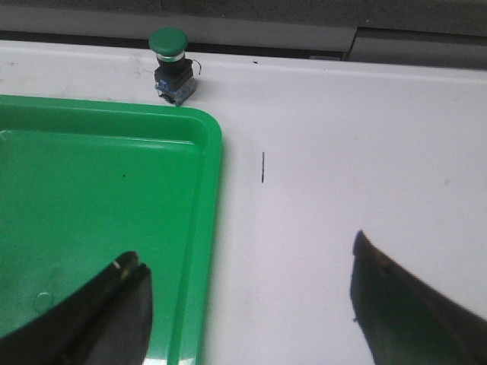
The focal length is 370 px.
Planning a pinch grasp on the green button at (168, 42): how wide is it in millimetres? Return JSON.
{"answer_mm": 37}

